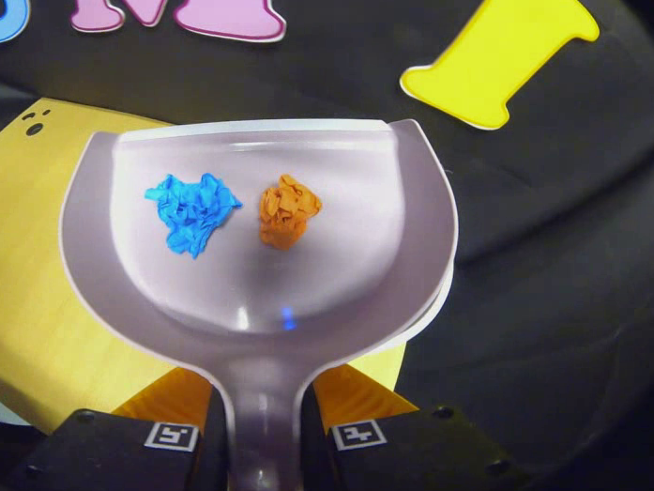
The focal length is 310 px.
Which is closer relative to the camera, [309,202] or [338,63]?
[309,202]

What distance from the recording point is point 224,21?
0.257 m

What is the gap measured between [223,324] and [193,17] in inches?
16.03

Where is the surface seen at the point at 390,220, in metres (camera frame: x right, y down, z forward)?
(0.034, -0.014, 0.156)

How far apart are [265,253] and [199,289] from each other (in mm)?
38

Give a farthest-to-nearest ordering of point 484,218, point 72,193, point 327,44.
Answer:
point 484,218 → point 327,44 → point 72,193

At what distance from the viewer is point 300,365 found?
11.1cm

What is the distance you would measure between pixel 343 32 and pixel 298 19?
55 mm

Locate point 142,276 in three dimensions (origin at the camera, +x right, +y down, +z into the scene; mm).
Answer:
(-91, 20, 129)

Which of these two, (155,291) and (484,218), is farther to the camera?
(484,218)

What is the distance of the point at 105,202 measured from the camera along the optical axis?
0.127 metres

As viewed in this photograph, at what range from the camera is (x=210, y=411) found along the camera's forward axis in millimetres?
80

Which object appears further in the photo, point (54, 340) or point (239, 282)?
point (54, 340)

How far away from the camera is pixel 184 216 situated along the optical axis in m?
0.137

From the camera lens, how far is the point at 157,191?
0.449ft

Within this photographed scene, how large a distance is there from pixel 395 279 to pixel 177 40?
1.443ft

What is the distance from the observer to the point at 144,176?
0.137 metres

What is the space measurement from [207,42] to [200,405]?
443 millimetres

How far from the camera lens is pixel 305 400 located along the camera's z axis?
0.093 meters

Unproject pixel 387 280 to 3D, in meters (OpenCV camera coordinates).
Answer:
(0.030, 0.019, 0.144)

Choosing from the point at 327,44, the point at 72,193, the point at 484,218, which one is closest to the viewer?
the point at 72,193

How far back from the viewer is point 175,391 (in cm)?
8.7

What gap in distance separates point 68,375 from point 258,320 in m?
0.437
